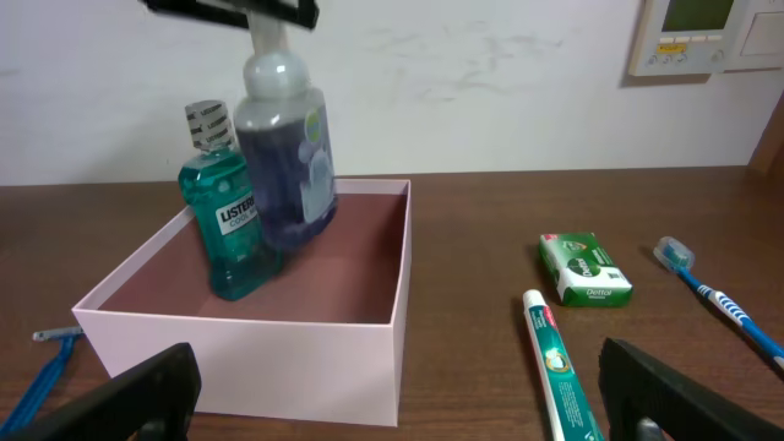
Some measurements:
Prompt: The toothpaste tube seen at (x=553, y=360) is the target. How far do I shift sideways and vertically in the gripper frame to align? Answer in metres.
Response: 0.116 m right, 0.137 m down

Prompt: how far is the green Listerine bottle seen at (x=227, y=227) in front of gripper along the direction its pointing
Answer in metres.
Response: Roughly 0.229 m

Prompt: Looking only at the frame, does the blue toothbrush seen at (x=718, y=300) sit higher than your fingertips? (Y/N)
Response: Y

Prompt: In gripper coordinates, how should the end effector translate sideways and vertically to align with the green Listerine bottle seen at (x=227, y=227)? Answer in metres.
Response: 0.138 m left, 0.074 m down

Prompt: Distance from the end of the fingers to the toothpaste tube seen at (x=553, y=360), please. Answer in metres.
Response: Roughly 0.229 m

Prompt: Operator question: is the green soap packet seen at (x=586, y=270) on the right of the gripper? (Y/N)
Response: Y

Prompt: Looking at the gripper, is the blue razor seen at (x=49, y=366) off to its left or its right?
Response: Left

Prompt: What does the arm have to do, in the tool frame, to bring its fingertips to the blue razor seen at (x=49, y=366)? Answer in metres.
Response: 0.266 m left, 0.162 m down, 0.158 m forward

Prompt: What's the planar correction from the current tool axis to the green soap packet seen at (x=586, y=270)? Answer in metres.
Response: 0.175 m right, 0.117 m down

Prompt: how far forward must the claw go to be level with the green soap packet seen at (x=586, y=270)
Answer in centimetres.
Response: Roughly 23.2 cm

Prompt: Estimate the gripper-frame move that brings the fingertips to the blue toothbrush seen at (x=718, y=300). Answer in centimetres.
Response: 28.2 cm right, 13.3 cm down, 20.9 cm forward

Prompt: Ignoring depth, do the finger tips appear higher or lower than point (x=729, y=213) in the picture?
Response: Lower

